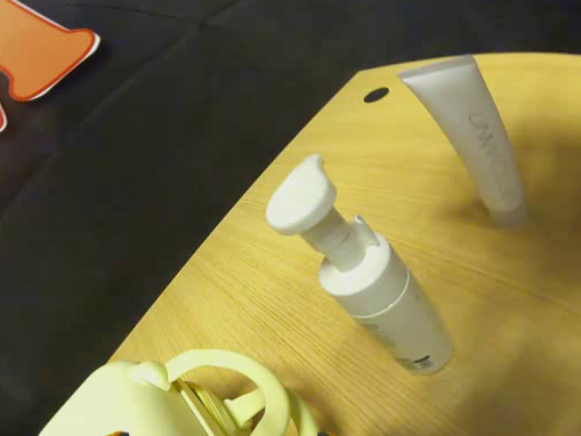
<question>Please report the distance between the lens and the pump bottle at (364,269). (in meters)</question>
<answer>0.192 meters</answer>
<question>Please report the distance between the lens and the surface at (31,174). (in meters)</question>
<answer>0.454 meters</answer>
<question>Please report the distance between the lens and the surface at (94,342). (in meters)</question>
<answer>0.565 meters</answer>
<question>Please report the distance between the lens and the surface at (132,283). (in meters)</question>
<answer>0.584 meters</answer>
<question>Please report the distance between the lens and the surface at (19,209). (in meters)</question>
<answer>0.453 meters</answer>
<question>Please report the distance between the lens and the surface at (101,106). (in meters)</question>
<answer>0.504 meters</answer>
